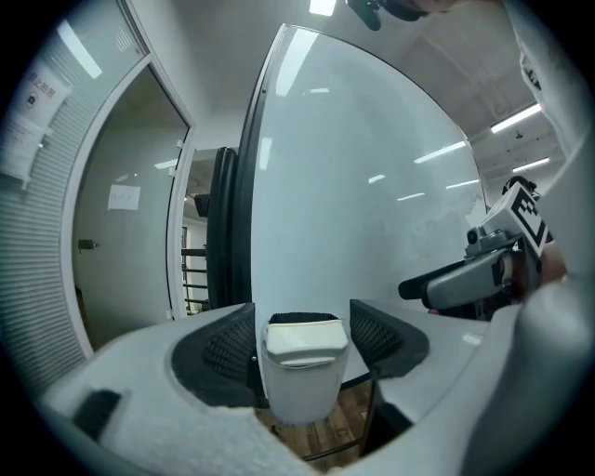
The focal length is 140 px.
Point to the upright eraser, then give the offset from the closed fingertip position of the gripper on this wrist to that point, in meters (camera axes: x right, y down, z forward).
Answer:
(306, 343), offset (-0.004, 0.004, -0.046)

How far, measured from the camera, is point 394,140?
192 millimetres

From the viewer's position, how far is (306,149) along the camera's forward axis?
5.89 inches

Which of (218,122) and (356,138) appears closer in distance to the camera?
(356,138)

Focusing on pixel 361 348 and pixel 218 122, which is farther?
pixel 218 122

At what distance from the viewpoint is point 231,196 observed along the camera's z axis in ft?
0.402

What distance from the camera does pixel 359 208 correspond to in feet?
0.540

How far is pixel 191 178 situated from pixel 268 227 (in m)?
4.120

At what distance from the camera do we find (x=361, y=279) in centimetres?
16.2

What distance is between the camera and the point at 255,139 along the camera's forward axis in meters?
0.133

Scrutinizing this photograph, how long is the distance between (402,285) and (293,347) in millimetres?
165

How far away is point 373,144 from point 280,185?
6.40 inches

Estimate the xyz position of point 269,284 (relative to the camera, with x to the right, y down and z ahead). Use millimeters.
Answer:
(-30, 48, 134)

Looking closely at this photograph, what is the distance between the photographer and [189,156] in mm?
1156

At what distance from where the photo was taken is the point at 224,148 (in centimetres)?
11.4

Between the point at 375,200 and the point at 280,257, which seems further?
the point at 375,200

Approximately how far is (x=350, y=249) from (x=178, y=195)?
1603 mm

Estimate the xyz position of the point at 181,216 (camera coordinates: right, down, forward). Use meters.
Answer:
(-1.178, -0.207, 1.157)
